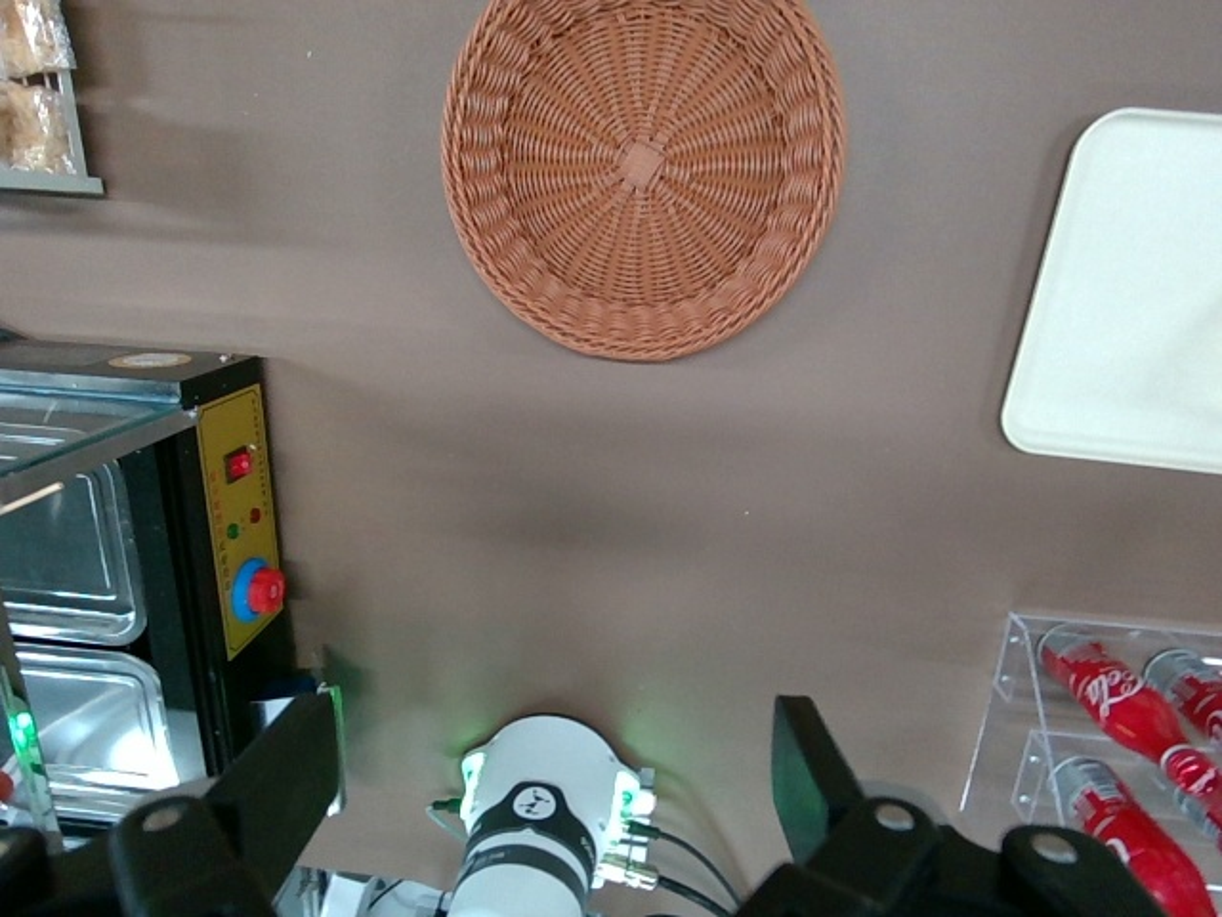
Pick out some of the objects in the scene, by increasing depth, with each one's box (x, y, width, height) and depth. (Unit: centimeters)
1. red soda bottle: [1039, 627, 183, 179]; 57.0 cm
2. round wicker basket: [443, 0, 401, 361]; 58.4 cm
3. white rectangular tray: [1002, 109, 220, 365]; 60.2 cm
4. red soda bottle: [1054, 757, 162, 160]; 60.6 cm
5. clear plastic container: [957, 613, 265, 296]; 71.9 cm

